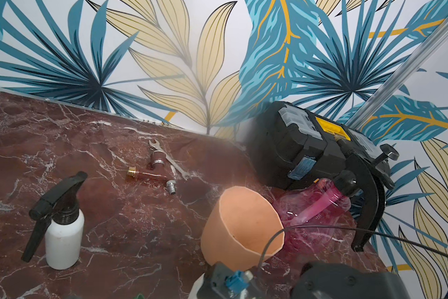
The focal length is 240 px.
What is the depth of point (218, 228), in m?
0.407
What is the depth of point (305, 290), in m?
0.176
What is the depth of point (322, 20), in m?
0.627
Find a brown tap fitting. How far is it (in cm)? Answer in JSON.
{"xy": [158, 173], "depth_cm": 55.3}
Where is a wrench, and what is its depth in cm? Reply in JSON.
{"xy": [153, 144], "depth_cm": 63.2}
